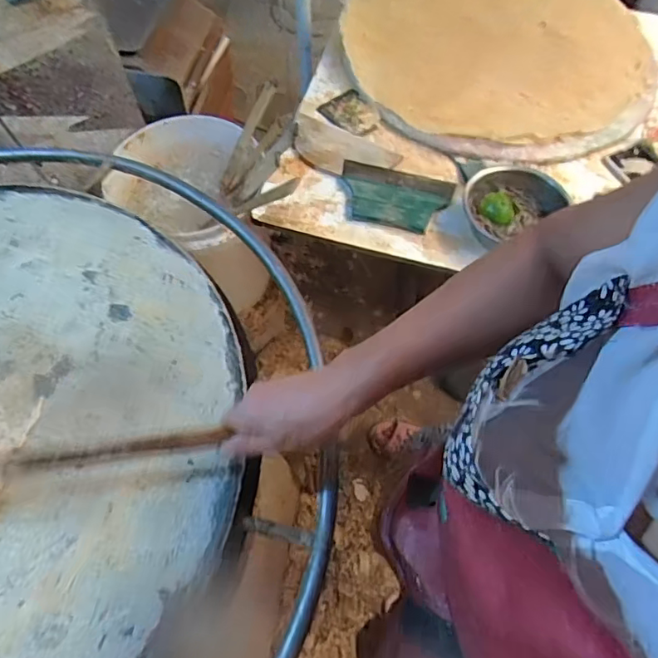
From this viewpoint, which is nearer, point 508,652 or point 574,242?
point 508,652

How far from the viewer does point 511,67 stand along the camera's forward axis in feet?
3.33

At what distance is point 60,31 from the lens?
0.87 meters

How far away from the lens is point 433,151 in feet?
3.12

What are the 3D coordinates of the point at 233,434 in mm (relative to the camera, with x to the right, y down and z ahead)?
(-83, 89, 484)

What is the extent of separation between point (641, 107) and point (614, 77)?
83 millimetres

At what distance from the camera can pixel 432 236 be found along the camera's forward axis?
0.88 meters

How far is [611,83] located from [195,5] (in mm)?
1035

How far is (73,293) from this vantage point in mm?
624

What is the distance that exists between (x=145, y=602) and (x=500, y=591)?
346 millimetres

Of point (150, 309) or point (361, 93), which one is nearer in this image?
point (150, 309)

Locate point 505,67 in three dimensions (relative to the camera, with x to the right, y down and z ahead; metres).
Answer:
(0.340, -0.505, 1.016)

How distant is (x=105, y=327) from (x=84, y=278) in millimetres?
75

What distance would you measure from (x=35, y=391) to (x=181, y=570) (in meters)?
0.23

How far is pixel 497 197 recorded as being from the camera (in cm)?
87.2

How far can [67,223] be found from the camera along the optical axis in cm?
67.1

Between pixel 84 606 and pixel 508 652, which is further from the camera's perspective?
pixel 84 606

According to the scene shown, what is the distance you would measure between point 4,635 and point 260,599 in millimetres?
833

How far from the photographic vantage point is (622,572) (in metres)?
0.24

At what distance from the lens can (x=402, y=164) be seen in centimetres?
94.1

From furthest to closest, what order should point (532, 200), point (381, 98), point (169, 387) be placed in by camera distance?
point (381, 98) > point (532, 200) > point (169, 387)

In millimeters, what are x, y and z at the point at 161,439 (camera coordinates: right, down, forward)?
(-147, 95, 489)

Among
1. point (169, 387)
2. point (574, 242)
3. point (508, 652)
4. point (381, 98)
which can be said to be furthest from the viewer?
point (381, 98)
